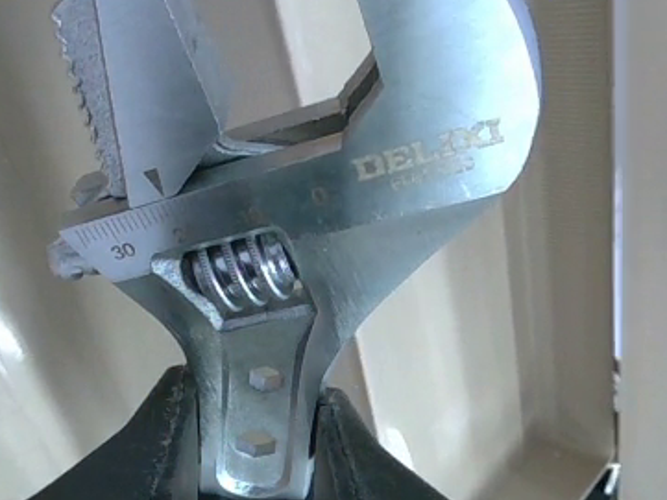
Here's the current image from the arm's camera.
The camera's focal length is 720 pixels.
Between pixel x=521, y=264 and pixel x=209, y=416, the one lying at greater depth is pixel x=521, y=264.
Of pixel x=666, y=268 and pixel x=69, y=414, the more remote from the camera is pixel x=69, y=414.
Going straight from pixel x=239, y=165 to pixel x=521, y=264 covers 10.4 inches.
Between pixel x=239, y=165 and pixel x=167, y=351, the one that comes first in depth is pixel x=239, y=165.
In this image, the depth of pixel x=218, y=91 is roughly 3.8 inches.
